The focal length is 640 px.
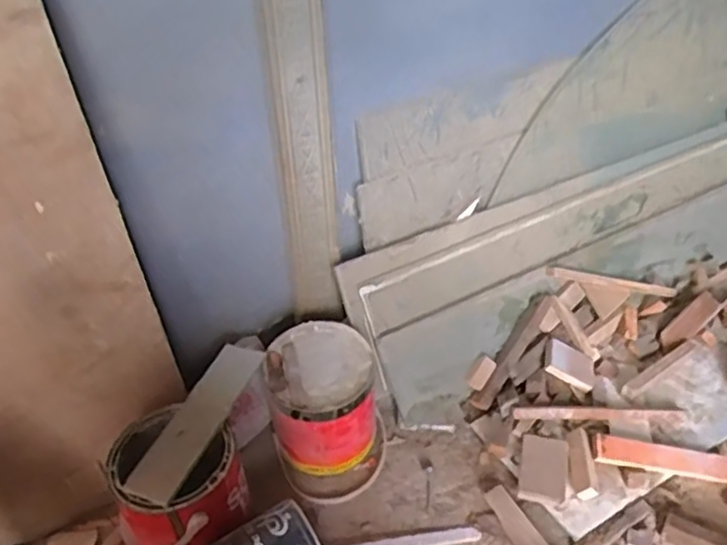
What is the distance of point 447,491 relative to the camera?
89.2cm

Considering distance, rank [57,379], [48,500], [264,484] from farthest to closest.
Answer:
[264,484] → [48,500] → [57,379]

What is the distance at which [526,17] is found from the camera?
971mm

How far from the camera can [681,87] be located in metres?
1.16

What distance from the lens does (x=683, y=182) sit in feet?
3.94

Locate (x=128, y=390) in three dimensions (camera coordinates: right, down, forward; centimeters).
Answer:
(-30.4, 15.3, 83.9)

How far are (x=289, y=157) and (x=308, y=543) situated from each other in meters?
0.47

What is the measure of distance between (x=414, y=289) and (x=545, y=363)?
23.7cm

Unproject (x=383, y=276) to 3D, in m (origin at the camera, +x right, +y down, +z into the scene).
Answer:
(0.030, 0.005, 0.957)

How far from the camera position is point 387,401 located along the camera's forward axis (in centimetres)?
99.8

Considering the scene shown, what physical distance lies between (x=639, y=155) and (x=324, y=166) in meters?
0.62

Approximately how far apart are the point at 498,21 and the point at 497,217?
0.30 m

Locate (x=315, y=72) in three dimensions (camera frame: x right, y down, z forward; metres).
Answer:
(-0.061, -0.253, 0.811)

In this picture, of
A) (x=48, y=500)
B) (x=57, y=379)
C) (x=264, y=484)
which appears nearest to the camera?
(x=57, y=379)

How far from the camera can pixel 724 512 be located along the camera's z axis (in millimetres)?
845

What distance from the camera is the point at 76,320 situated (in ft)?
2.52

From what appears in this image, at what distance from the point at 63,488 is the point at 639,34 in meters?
1.12

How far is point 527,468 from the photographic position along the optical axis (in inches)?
34.90

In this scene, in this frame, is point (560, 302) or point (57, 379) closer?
point (57, 379)

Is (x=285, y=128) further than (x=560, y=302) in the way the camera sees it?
No

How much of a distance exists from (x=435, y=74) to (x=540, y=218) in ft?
1.00

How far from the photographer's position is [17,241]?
0.69 meters
